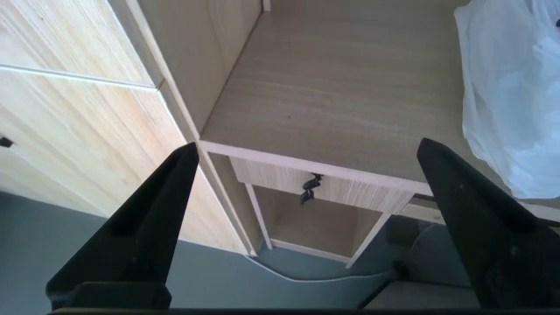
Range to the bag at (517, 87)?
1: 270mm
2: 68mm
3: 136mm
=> 1
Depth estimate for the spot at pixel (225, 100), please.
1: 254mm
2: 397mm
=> 2
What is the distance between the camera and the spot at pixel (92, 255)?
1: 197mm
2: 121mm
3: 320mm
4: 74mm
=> 4
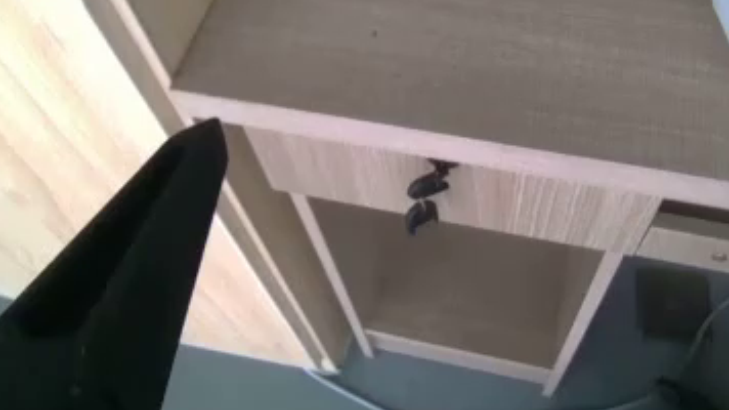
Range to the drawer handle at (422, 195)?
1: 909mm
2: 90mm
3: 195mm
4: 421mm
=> 4
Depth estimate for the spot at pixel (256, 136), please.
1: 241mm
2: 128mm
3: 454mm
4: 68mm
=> 3
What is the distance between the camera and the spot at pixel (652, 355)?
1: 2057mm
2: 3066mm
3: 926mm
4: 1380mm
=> 3
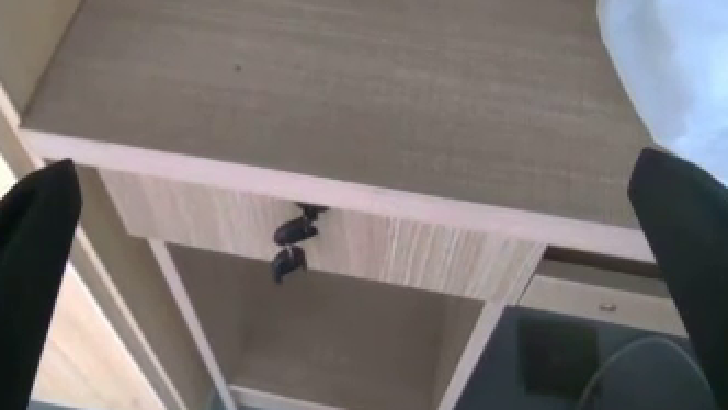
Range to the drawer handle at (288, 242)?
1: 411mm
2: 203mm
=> 1
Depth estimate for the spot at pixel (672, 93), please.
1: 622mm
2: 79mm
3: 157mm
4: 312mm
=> 4
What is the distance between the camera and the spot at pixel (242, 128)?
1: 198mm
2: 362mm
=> 2
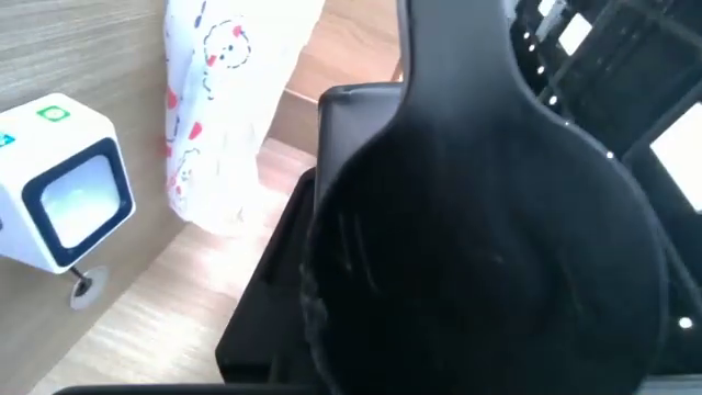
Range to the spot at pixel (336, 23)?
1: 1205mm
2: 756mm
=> 2
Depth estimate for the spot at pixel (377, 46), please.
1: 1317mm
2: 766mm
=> 2
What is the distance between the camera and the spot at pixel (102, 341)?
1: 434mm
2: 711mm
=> 1
